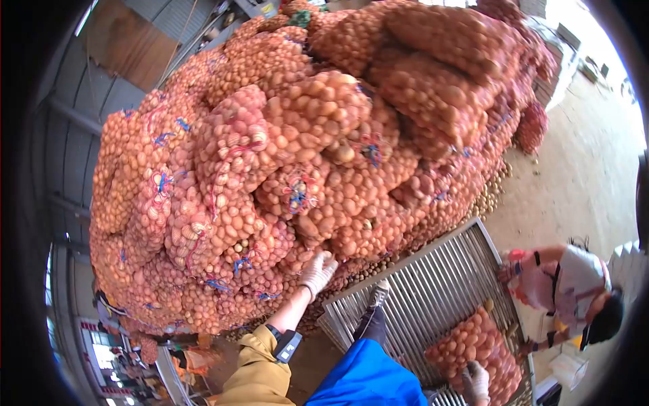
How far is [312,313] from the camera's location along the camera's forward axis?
2053 millimetres

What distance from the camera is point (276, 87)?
996 millimetres

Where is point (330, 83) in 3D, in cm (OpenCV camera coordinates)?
(-1.7, -44.3, 68.4)

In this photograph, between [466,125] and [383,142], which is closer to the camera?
[466,125]

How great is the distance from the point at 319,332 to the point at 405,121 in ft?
6.904

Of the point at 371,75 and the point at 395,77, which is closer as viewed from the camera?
the point at 395,77

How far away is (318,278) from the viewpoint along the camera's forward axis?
1.566ft

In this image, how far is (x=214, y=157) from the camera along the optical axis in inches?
27.01

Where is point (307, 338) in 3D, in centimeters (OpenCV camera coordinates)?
(-31.4, 152.3, 196.8)

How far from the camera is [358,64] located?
0.893 meters

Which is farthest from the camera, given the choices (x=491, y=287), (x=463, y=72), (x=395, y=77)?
(x=491, y=287)

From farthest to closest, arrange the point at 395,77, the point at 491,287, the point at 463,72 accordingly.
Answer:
the point at 491,287
the point at 395,77
the point at 463,72

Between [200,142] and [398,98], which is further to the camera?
[200,142]

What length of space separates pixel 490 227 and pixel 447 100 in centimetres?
168.7

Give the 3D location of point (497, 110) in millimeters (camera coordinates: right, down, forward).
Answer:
(732, -417, 660)

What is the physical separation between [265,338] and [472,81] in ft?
3.130

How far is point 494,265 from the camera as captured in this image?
0.855 m

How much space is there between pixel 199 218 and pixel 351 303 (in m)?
0.924

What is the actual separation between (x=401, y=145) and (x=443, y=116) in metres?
0.271

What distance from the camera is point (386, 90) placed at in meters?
0.744

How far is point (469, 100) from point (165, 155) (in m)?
1.360

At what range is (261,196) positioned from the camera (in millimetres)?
901

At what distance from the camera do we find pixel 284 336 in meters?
0.335
